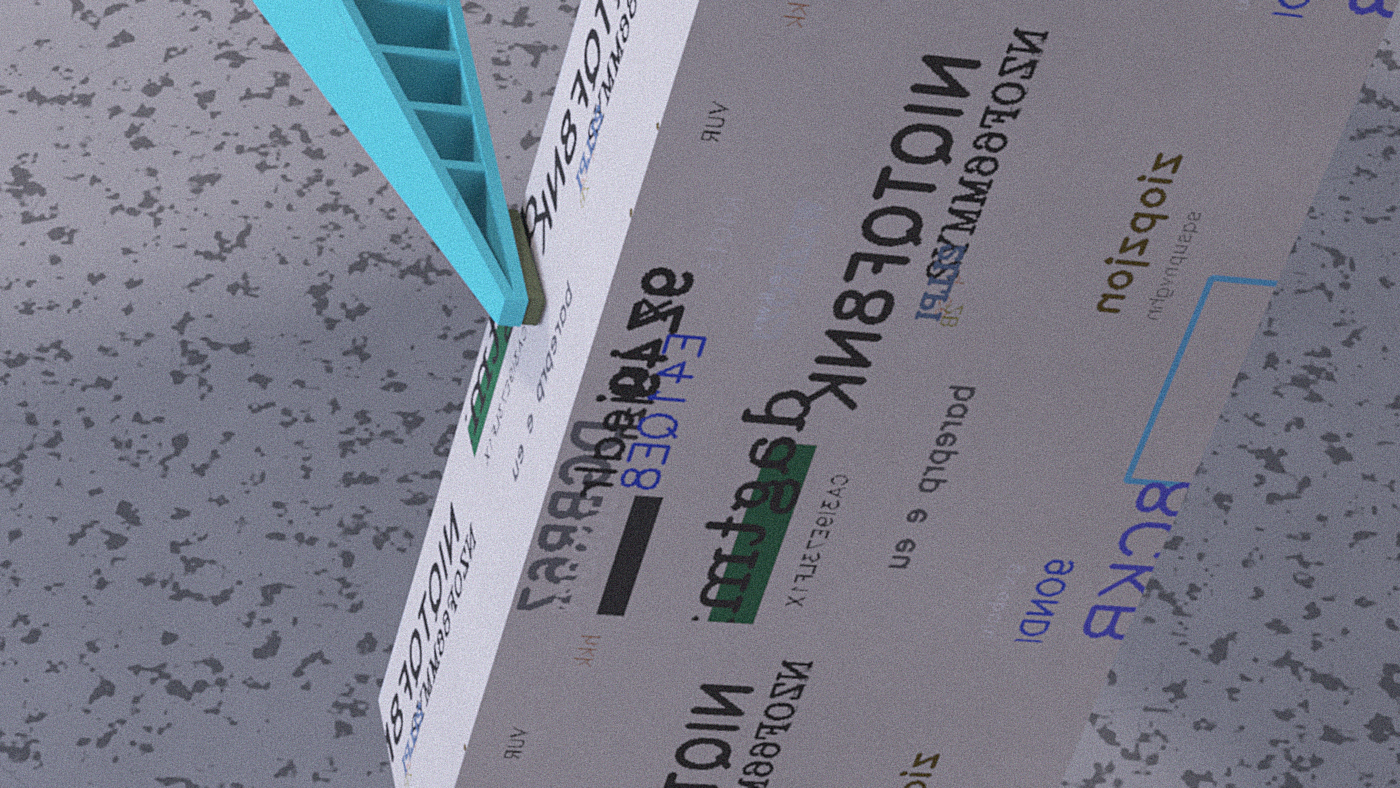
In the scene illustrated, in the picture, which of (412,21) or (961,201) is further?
(412,21)

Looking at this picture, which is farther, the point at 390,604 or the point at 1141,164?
the point at 390,604

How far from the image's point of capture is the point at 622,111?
494 mm

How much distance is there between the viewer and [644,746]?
0.545m

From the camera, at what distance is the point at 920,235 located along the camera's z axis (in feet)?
1.632

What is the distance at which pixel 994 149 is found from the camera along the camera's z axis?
1.611 ft

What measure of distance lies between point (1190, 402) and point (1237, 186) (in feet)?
0.112

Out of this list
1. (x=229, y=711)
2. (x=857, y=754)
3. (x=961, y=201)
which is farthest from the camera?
(x=229, y=711)

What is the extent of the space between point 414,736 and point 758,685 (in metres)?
0.053

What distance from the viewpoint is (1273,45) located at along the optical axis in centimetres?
48.9

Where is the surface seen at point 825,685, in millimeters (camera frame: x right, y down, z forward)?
(16, 38, 544)

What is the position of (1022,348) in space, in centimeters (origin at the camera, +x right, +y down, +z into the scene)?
(4.0, -0.6, 51.2)

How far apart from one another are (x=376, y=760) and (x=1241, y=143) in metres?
0.267

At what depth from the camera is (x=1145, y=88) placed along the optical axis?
490 millimetres

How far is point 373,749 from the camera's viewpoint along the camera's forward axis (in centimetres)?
71.8

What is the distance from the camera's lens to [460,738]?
0.542m

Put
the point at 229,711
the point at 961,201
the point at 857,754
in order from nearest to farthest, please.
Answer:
1. the point at 961,201
2. the point at 857,754
3. the point at 229,711

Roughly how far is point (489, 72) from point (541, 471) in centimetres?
32.8

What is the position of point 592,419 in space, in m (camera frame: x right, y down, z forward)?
(-0.013, 0.003, 0.506)

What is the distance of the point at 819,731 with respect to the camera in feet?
1.802

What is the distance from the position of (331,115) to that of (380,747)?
159mm

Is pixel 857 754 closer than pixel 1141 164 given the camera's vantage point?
No

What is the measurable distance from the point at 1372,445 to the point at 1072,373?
0.858 feet
